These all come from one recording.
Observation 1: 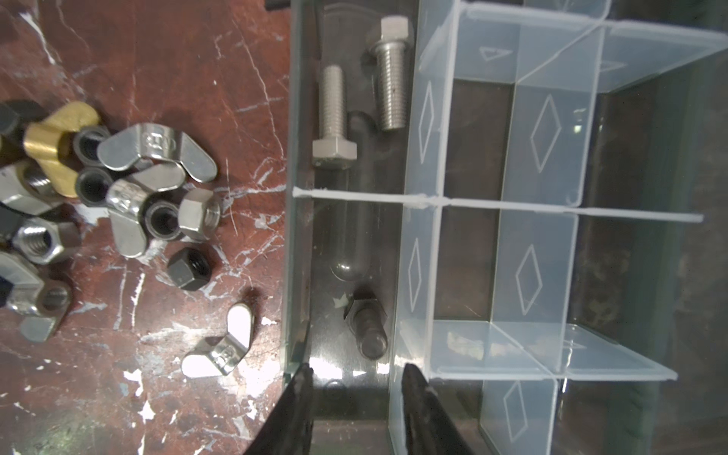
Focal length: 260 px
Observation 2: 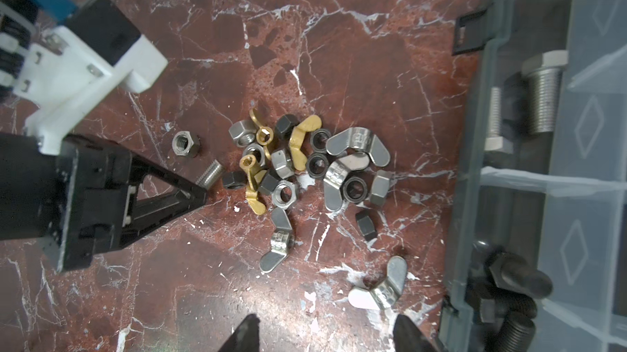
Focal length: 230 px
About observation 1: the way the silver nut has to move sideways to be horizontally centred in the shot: right.
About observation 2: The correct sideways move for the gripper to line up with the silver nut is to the left.
